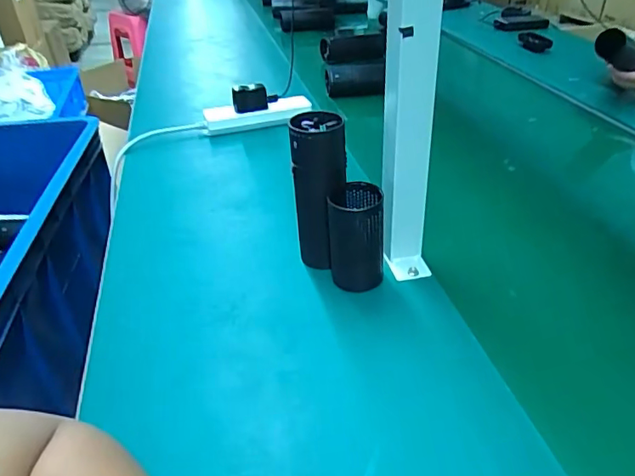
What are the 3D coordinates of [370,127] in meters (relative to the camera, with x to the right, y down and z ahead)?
(0.110, -0.229, 1.064)

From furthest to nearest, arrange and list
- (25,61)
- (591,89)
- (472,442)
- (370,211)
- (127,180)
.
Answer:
1. (25,61)
2. (591,89)
3. (127,180)
4. (370,211)
5. (472,442)

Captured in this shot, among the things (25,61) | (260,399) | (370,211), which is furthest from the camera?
(25,61)

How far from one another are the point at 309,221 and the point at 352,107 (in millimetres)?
577

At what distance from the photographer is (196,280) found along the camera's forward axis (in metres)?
0.572

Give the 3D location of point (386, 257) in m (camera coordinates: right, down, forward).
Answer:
(0.076, 0.021, 0.565)

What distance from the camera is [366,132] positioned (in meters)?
1.062

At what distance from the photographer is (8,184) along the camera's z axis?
97.1 centimetres

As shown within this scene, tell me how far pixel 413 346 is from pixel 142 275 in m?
0.307

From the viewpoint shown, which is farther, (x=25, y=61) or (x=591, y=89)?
(x=25, y=61)

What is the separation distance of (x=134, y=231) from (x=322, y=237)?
0.257 metres

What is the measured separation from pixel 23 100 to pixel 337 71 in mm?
1180

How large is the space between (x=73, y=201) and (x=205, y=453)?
541 mm

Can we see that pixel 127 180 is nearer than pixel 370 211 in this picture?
No

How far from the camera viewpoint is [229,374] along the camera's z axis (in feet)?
1.477

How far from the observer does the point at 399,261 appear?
1.865 ft

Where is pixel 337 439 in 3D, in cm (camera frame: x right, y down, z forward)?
(1.5, 15.4, 39.4)

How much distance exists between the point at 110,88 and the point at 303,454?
227.2 cm

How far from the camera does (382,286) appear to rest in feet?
1.764

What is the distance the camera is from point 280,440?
0.398 m

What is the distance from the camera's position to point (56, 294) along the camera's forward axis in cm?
71.3

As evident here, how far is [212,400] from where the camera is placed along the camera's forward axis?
43.0cm

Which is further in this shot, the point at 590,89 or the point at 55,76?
the point at 55,76
